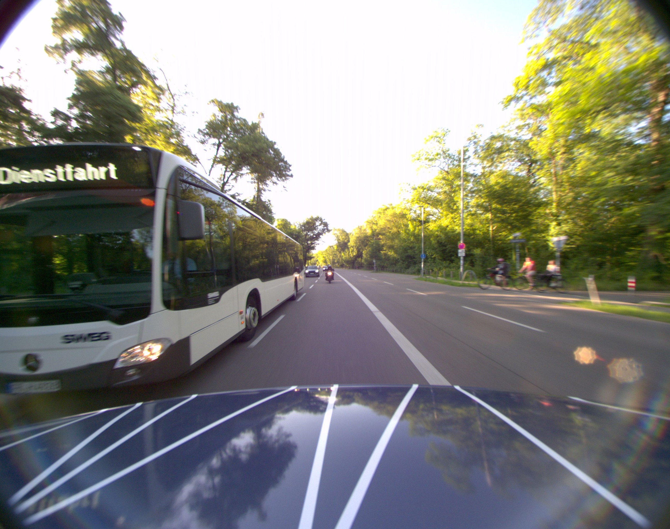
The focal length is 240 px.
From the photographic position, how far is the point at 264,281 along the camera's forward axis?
628 cm

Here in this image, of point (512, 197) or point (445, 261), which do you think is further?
point (445, 261)

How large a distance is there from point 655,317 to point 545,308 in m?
2.15

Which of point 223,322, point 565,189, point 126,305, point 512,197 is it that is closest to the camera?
point 126,305

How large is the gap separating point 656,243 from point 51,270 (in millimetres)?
27142

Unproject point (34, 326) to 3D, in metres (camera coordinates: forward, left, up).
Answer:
(2.46, 3.15, -0.62)

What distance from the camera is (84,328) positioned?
8.18ft

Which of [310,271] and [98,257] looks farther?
[310,271]

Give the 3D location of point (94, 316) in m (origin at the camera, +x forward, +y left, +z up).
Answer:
(2.49, 2.56, -0.52)

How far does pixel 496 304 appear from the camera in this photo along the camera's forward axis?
869 centimetres

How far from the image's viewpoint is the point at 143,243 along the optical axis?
8.83ft

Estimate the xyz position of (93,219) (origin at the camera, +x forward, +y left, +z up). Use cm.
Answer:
(263, 272, 53)

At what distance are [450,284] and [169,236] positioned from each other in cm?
1622

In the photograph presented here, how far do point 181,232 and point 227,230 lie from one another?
4.70ft

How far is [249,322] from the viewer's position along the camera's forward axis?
4925 mm

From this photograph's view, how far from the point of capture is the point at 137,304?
2579 millimetres

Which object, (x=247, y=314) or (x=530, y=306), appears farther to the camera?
(x=530, y=306)

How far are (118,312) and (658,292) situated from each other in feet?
78.0

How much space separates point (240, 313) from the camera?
14.6 feet

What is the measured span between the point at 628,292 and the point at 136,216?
21.9m

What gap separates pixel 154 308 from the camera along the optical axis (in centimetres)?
245

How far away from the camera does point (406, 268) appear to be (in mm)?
37425

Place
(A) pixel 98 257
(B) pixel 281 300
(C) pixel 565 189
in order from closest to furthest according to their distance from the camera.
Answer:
(A) pixel 98 257 < (B) pixel 281 300 < (C) pixel 565 189
